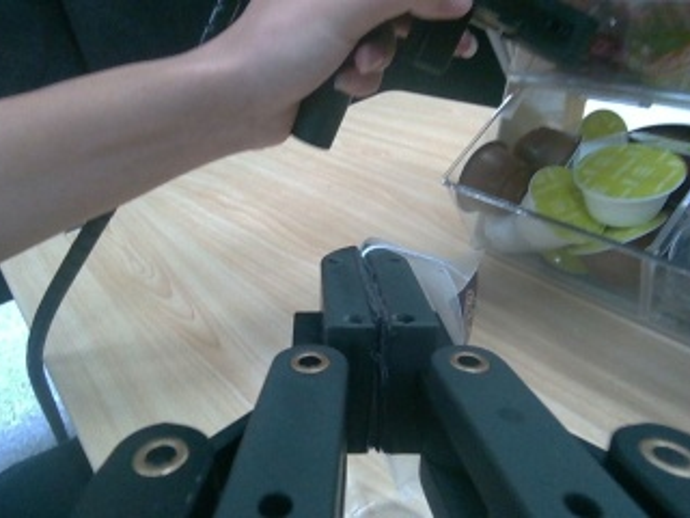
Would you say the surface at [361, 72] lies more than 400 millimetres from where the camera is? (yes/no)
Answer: no
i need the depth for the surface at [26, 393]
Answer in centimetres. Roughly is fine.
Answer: roughly 113 centimetres
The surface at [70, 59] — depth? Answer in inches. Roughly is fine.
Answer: roughly 40 inches
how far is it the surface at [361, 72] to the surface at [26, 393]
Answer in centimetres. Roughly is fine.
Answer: roughly 129 centimetres
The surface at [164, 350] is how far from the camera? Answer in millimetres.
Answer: roughly 323 millimetres
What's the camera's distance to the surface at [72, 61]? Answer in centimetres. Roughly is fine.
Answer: roughly 101 centimetres
